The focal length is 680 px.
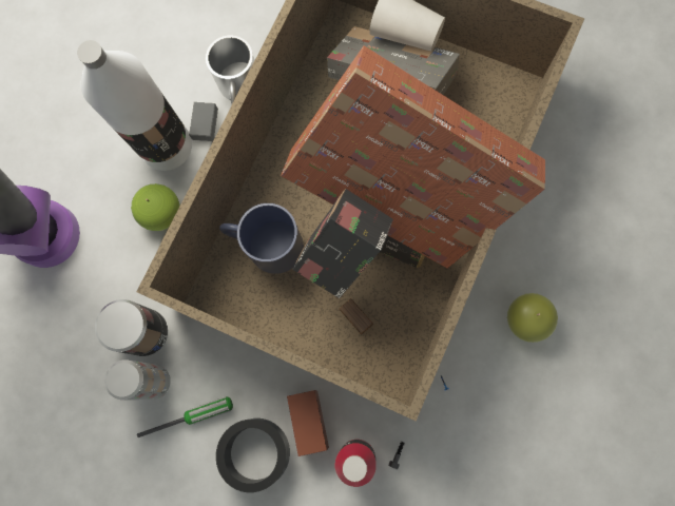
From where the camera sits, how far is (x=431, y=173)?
0.84 meters

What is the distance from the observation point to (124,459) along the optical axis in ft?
3.34

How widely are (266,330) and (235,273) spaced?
0.10m

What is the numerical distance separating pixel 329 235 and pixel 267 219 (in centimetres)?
22.4

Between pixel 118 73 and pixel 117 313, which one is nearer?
pixel 118 73

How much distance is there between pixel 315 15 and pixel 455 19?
8.73 inches

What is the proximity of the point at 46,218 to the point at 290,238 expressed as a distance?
0.36 metres

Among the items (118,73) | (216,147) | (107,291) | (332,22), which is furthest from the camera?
(332,22)

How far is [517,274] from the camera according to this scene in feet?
3.43

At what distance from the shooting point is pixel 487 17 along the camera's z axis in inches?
40.10

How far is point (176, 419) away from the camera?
102.6 centimetres

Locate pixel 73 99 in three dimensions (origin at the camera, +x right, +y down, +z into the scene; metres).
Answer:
(-0.446, -0.259, 1.145)

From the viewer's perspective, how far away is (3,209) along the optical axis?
0.86m

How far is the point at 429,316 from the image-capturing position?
1.04 m

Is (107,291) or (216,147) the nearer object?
(216,147)

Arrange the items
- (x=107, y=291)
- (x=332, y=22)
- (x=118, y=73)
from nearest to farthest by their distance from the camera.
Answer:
(x=118, y=73), (x=107, y=291), (x=332, y=22)

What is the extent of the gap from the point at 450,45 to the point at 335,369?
22.22 inches

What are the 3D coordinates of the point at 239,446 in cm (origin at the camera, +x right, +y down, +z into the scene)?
(-14.6, 28.9, 101.4)

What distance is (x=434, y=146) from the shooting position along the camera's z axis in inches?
31.82

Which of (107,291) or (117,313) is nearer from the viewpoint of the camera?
(117,313)

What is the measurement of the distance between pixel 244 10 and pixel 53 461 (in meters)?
0.79

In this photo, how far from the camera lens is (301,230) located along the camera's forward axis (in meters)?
1.07

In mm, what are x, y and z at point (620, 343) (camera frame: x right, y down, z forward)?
(425, 135, 1018)
